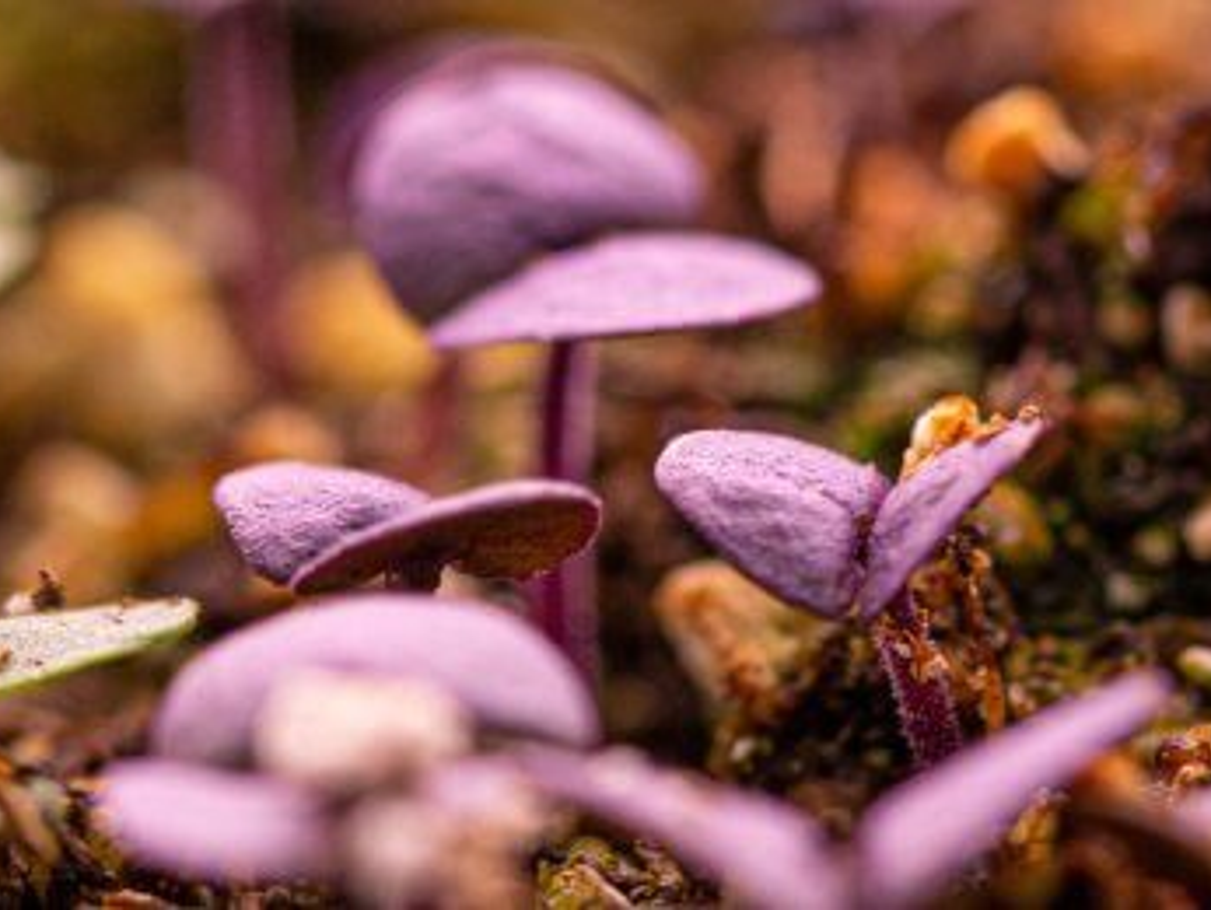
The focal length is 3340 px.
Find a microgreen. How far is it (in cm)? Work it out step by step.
Pixel: (841, 537)
Edge pixels: (677, 439), (953, 698)
Size in the image = sqrt((953 - 677)^2 + (698 - 439)^2) = 378 px
Real size: about 1.2 cm
Distance = focal length * real size / size in the image = 3340 * 1.2 / 378 = 10.6 cm
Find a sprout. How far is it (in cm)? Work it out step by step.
Pixel: (551, 243)
Edge pixels: (453, 54), (593, 656)
Size in the image = sqrt((593 - 453)^2 + (656 - 54)^2) = 618 px
Real size: about 2.5 cm
Distance = focal length * real size / size in the image = 3340 * 2.5 / 618 = 13.5 cm
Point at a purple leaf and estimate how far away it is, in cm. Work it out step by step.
Pixel: (376, 649)
Edge pixels: (169, 684), (575, 670)
Size in the image = sqrt((575 - 169)^2 + (684 - 670)^2) = 406 px
Real size: about 1.2 cm
Distance = focal length * real size / size in the image = 3340 * 1.2 / 406 = 9.9 cm
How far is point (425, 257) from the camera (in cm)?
13.5
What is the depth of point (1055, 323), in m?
0.155
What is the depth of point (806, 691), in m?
0.134
